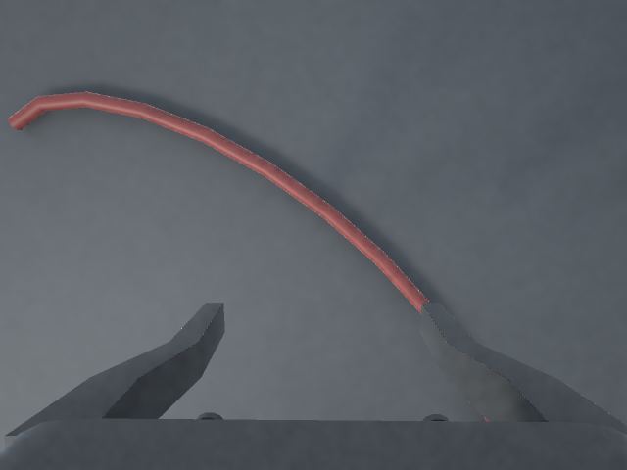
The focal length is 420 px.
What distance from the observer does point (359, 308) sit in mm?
185

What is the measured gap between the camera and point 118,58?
0.172 meters

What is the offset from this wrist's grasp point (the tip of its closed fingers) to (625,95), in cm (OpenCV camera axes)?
(11.8, -8.2, 2.4)

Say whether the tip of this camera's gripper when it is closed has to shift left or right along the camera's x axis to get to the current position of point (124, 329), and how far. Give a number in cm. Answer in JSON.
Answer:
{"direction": "left", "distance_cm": 9.1}

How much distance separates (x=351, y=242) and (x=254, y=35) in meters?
0.092

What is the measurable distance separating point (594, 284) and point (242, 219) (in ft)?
0.500

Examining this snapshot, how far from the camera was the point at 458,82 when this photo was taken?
0.540 feet

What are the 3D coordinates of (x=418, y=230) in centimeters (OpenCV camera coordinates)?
(4.5, -0.2, 17.7)

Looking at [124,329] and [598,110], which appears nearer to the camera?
[598,110]

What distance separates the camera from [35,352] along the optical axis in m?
0.201

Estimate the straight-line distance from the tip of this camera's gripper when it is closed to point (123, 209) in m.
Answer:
0.105

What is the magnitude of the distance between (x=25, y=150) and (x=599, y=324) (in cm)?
26.0

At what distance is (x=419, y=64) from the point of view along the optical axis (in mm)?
164

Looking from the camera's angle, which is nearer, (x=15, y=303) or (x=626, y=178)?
(x=626, y=178)

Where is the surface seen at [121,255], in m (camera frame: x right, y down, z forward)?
(-0.087, 0.009, 0.188)

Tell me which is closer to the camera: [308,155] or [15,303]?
[308,155]

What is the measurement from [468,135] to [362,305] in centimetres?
8.4

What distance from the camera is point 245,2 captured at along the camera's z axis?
164 millimetres

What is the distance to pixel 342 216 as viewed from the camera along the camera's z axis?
17.3 centimetres

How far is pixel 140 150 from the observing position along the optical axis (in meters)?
0.178

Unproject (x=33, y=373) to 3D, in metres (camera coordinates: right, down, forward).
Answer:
(-0.136, 0.068, 0.203)

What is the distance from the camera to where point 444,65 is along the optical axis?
16.4 cm

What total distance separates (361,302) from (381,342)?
21 millimetres

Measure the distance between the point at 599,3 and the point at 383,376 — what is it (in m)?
0.173
